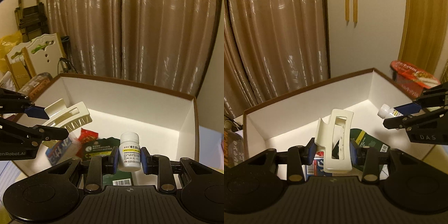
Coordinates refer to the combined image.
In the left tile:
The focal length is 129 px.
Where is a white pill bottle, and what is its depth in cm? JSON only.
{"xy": [130, 151], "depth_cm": 12.8}
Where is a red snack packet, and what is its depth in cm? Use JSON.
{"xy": [87, 136], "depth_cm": 26.0}
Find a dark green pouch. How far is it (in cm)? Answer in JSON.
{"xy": [103, 148], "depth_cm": 23.5}
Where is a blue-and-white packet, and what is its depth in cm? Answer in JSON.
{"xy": [59, 151], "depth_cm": 21.7}
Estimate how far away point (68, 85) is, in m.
0.309
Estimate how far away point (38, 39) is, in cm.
61.9
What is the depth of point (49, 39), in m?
0.715
